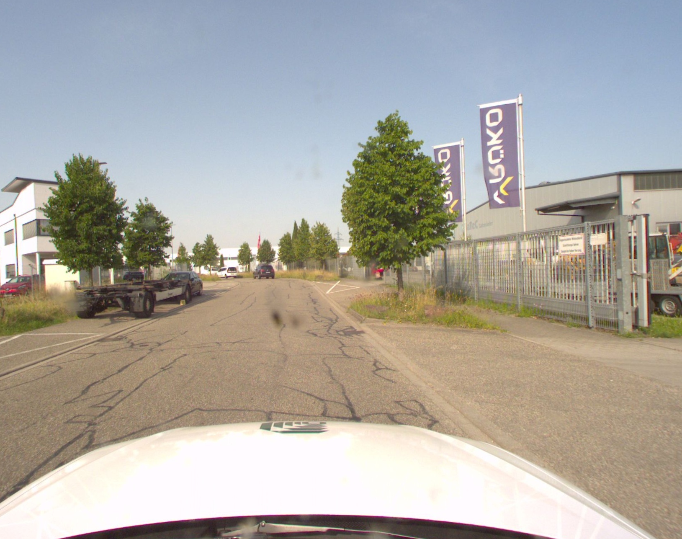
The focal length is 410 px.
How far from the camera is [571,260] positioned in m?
9.74

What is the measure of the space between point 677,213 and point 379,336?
38.4 metres

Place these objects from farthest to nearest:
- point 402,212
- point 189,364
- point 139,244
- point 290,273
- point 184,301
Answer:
point 290,273, point 139,244, point 184,301, point 402,212, point 189,364

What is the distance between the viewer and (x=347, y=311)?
13682 mm

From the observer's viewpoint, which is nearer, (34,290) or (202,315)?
(202,315)

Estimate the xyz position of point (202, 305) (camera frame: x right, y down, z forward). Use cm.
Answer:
(-644, 163, 1793)

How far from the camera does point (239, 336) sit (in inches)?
359

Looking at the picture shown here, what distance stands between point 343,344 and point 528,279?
5.82 meters

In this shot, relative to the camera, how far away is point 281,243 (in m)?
52.5

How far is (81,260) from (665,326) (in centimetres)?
1738

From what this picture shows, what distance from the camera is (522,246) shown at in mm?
11653

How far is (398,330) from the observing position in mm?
9435

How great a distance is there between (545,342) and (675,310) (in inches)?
189

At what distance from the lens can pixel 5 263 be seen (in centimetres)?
4264

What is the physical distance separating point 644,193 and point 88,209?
133 feet

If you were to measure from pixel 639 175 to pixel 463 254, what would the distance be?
97.3 ft

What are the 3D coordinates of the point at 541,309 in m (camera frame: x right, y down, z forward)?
(4.90, 0.99, 10.96)

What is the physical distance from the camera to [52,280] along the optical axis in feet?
75.0

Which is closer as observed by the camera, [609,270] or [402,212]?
[609,270]

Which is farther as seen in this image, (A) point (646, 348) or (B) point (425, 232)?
(B) point (425, 232)

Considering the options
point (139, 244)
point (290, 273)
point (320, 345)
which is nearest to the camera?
point (320, 345)

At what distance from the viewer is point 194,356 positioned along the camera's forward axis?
280 inches

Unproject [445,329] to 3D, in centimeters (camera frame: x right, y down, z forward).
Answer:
(217, 128, 912)
